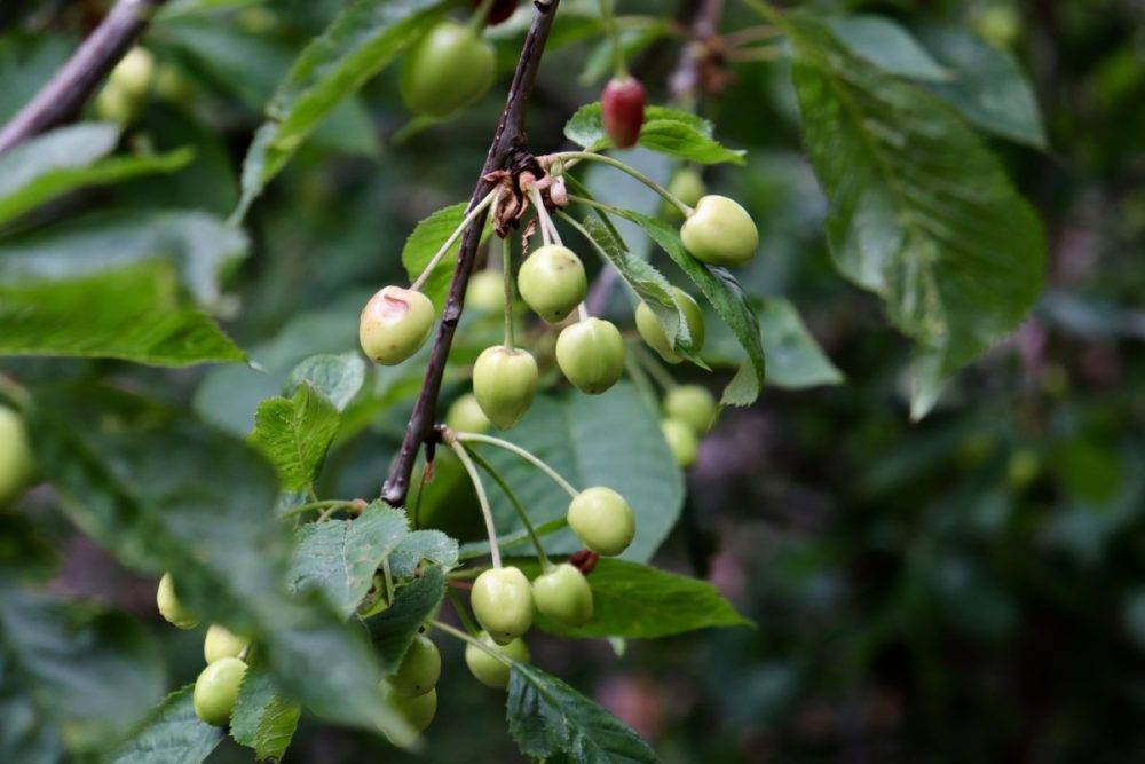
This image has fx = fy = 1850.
The green leaf located at column 915, row 207 is roughly 4.0 cm across.
In reality, the small green fruit located at column 447, row 70 is 1.3 cm wide.
In the real scene, the red cherry located at column 623, row 110 and the green leaf located at column 915, row 207 are separated by 11.3 cm, point to point.
